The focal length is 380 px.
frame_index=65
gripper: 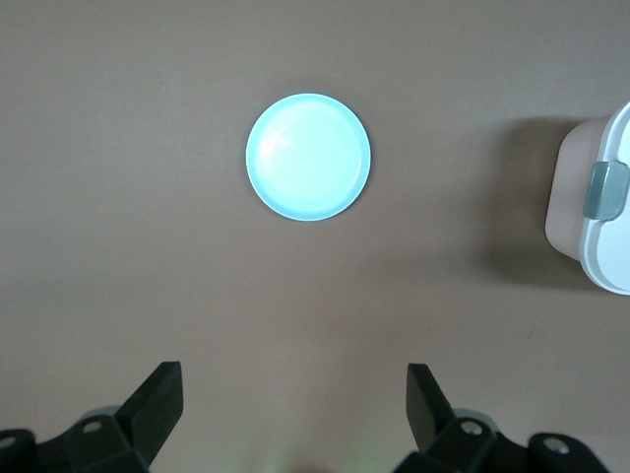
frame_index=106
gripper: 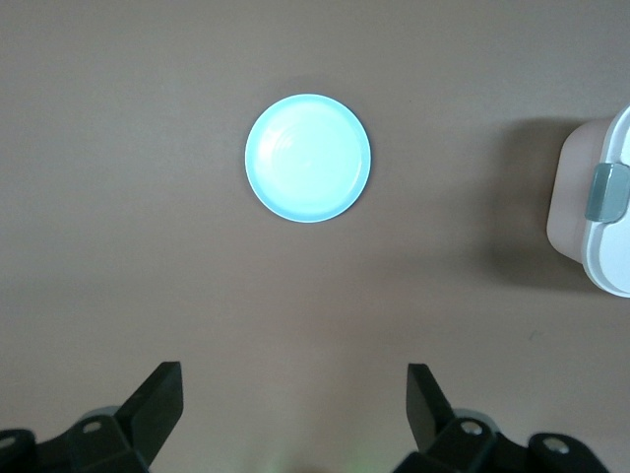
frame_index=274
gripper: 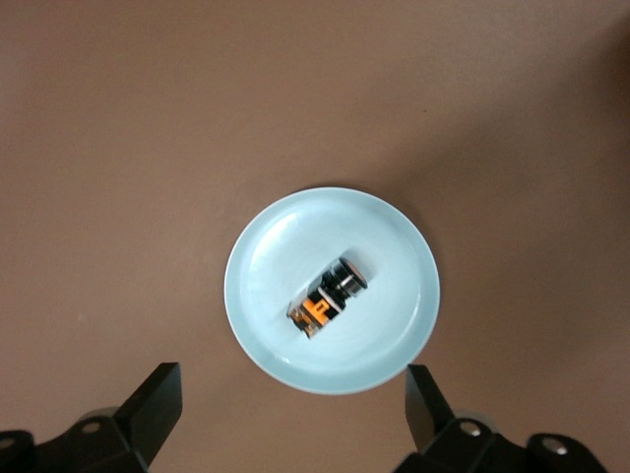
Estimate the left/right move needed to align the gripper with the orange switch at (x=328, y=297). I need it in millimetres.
It comes to 18 millimetres to the right.

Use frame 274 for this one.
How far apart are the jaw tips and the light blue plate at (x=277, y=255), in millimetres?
roughly 180 millimetres

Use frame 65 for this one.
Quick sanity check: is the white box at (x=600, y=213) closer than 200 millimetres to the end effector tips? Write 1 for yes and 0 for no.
0

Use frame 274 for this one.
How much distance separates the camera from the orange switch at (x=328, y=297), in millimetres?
307 millimetres or so.

